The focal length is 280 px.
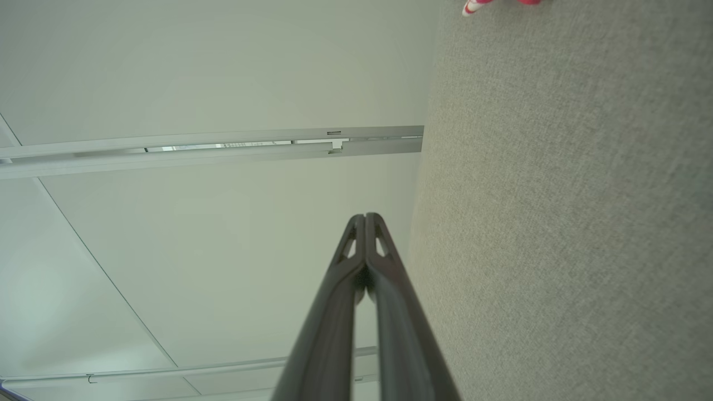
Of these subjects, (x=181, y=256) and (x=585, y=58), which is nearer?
(x=585, y=58)

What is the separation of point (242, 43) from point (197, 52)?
0.092 metres

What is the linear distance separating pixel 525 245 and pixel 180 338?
3.942 ft

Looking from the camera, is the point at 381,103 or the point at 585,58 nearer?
the point at 585,58

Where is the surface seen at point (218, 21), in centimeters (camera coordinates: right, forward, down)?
(-26.1, 50.9, -34.1)

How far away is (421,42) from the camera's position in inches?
21.96

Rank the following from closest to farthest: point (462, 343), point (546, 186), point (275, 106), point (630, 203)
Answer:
1. point (630, 203)
2. point (546, 186)
3. point (462, 343)
4. point (275, 106)

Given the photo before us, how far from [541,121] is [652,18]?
6.9cm

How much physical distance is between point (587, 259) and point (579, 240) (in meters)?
0.011

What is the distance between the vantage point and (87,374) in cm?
105.3

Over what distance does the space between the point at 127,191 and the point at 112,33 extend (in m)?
0.361

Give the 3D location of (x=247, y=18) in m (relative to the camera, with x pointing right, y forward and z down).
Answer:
(-0.204, 0.511, -0.347)

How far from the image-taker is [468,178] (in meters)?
0.256

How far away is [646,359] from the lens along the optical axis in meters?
0.118

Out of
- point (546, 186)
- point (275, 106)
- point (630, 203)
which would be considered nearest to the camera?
point (630, 203)

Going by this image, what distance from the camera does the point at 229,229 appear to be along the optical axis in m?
0.756

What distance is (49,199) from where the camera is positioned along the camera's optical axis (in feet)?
2.144

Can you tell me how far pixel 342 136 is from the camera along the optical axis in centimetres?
64.3

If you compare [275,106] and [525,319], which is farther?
[275,106]

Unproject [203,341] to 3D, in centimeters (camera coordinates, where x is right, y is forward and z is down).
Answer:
(-56.2, 100.2, 52.4)

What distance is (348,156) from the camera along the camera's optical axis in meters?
0.671

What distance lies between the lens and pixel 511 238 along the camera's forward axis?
0.203 meters

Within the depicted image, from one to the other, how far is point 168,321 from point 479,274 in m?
1.081
